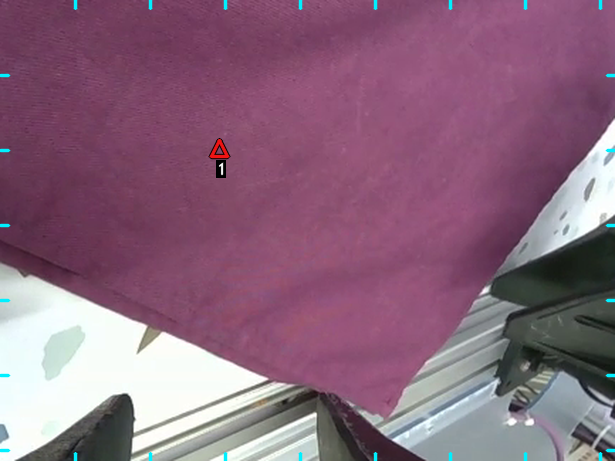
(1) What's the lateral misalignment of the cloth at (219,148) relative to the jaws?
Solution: left: 0.3 centimetres
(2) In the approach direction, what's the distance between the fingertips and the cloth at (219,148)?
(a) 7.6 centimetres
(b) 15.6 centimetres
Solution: (a) 7.6 centimetres
